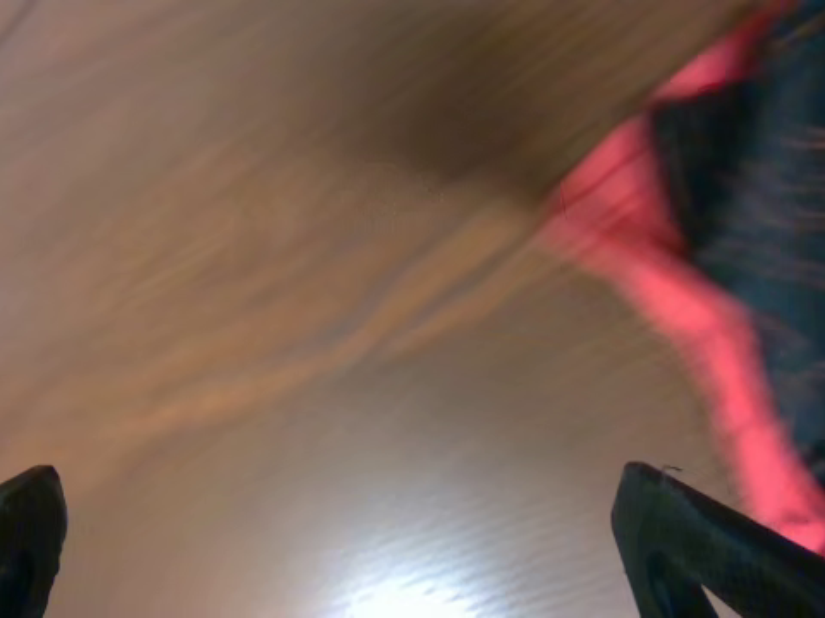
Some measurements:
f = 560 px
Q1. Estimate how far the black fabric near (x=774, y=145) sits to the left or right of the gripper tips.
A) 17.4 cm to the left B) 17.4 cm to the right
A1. B) 17.4 cm to the right

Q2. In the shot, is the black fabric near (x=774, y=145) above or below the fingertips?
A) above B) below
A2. A) above

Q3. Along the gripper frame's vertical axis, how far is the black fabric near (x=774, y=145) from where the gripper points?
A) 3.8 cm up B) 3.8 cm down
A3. A) 3.8 cm up

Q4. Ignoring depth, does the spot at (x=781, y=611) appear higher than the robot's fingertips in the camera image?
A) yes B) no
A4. B) no

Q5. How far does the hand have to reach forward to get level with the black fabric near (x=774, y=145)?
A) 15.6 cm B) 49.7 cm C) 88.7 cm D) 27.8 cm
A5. A) 15.6 cm

